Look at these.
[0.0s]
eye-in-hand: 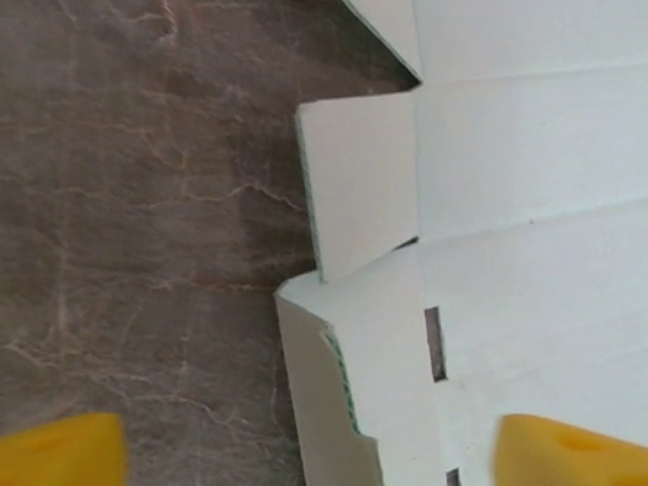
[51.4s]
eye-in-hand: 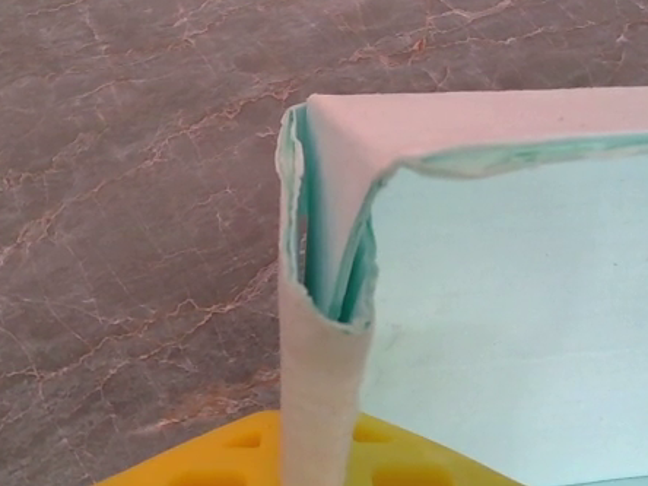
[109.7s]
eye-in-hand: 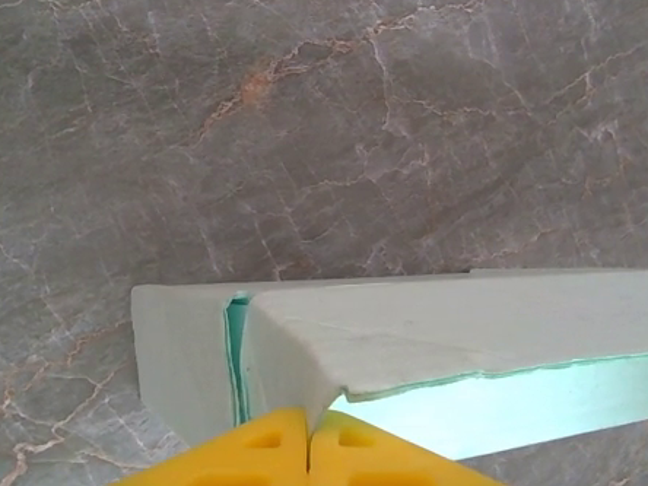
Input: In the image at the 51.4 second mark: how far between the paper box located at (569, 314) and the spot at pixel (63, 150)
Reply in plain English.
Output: Somewhere around 197 mm.
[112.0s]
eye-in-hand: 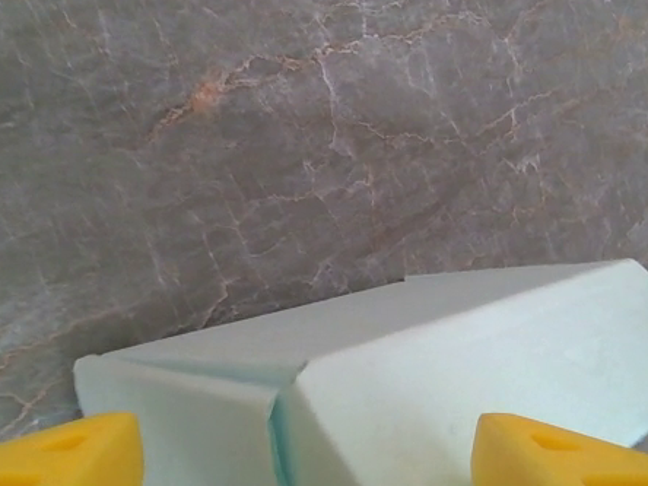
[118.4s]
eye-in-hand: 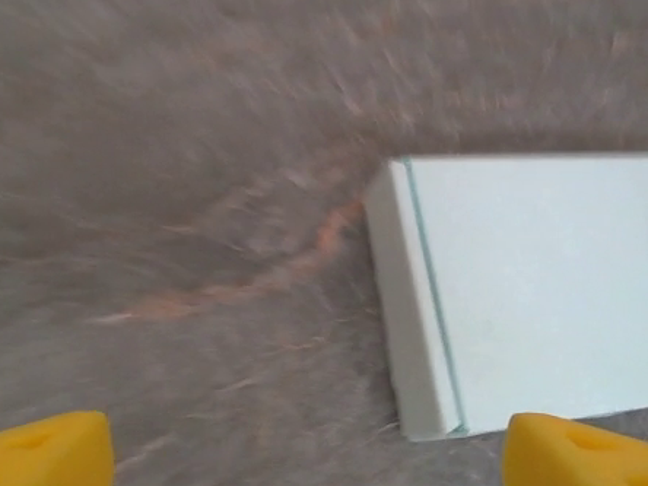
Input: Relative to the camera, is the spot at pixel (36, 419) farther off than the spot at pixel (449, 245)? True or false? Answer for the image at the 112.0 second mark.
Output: false
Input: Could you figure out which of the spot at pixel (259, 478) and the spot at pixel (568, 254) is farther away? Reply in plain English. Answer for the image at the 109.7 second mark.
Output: The spot at pixel (568, 254) is more distant.
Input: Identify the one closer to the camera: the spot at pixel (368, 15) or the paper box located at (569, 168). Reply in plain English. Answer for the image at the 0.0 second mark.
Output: Going with the spot at pixel (368, 15).
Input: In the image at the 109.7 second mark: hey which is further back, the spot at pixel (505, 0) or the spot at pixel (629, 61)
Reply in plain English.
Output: The spot at pixel (629, 61), it's more distant.
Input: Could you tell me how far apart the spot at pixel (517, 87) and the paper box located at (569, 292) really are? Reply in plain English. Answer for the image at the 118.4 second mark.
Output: Just about 129 mm.
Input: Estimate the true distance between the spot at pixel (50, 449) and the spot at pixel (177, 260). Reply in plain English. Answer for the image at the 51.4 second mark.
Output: Roughly 73 mm in a straight line.
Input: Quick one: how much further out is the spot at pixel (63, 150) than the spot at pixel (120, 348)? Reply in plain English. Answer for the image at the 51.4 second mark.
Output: 34 mm behind.
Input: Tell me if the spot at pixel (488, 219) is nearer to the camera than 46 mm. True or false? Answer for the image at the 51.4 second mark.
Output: false
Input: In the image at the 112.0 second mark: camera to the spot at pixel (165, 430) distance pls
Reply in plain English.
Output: Roughly 135 mm.
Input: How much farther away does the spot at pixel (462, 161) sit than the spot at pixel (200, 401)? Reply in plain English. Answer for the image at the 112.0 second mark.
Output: I'd say 189 mm.
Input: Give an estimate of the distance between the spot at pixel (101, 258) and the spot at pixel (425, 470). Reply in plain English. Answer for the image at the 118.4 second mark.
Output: 152 mm or so.
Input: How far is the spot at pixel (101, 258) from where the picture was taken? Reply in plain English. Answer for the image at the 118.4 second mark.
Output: Close to 221 mm.
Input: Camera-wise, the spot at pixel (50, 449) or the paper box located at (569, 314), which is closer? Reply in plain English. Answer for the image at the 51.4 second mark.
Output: That's the paper box located at (569, 314).
